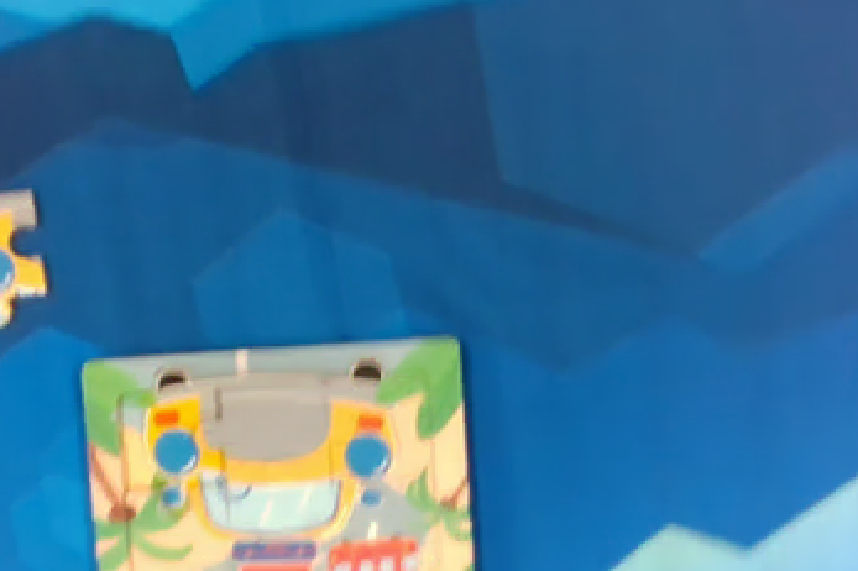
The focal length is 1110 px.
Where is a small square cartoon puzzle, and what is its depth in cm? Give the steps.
Location: (280, 458)
Opposite edges: (92, 504), (467, 478)
Apparent size = √((467 − 92)² + (504 − 478)²) = 376 px
Real size ≈ 14.8 cm
Distance = focal length × real size / apparent size = 1110 × 14.8 / 376 = 43.7 cm
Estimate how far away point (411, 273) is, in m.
0.433
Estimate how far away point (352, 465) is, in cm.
43.7
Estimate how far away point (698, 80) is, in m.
0.424
